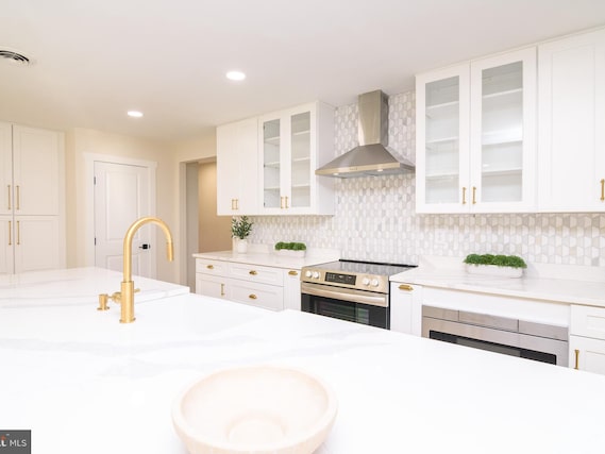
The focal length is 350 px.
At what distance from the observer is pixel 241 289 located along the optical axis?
332cm

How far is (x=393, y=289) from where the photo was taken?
2378 millimetres

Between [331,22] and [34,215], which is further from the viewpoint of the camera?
[34,215]

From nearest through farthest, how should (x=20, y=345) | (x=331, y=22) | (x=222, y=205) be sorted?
(x=20, y=345), (x=331, y=22), (x=222, y=205)

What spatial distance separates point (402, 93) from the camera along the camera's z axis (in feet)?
9.63

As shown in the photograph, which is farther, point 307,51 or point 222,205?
point 222,205

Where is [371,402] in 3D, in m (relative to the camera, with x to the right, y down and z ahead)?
(0.14, 0.36, 0.72)

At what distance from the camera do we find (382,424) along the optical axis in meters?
0.64

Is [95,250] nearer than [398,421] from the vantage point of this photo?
No

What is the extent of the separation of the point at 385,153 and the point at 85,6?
2.05 meters

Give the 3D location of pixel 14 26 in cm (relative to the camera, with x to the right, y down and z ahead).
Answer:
(-157, -110, 189)

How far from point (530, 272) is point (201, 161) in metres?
4.04

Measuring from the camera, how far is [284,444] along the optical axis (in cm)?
47

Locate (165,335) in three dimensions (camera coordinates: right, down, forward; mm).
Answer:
(-448, 354, 1138)

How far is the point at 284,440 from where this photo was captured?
480mm

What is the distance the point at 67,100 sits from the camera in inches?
120

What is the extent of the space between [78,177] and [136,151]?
2.56 feet

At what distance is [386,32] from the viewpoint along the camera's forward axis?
199 centimetres

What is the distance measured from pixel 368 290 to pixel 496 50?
5.67 feet

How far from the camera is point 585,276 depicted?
7.33 feet

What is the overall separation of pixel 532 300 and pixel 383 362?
1438 mm

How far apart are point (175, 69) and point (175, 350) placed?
2134 mm

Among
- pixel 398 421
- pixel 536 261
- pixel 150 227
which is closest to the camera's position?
pixel 398 421
